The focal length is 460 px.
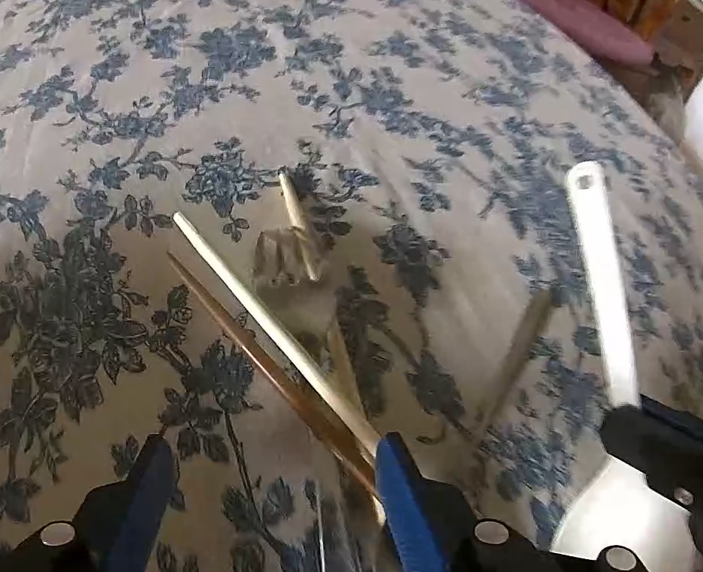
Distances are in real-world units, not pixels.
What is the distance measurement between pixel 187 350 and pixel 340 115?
0.149 meters

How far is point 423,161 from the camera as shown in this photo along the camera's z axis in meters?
0.224

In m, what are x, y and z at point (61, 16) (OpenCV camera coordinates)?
(-0.215, -0.223, 0.267)

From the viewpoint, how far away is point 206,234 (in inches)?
6.89

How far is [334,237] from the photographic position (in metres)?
0.186

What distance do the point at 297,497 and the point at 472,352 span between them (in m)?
0.084

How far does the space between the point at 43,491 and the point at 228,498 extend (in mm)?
61

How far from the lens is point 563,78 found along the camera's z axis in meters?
0.333

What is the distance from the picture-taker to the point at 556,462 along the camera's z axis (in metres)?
0.153

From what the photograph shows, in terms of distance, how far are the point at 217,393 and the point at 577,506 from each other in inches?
5.34

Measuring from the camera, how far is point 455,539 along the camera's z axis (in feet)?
0.244

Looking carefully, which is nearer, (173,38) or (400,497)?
(400,497)

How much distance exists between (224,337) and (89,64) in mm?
210

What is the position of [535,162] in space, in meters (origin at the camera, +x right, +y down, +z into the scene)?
(0.108, -0.072, 0.247)

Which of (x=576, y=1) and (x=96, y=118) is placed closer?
(x=96, y=118)

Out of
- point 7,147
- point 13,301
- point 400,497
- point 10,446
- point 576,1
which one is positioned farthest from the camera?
point 576,1

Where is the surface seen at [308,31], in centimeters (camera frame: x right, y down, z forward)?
(-2.3, -17.6, 28.3)

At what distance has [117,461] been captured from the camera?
12.3 cm

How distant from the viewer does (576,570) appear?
0.067 meters

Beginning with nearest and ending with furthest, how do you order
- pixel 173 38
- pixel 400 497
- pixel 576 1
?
pixel 400 497 < pixel 173 38 < pixel 576 1

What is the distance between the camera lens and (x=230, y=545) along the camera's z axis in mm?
117

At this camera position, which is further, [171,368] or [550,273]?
[550,273]

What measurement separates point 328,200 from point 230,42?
0.150 meters
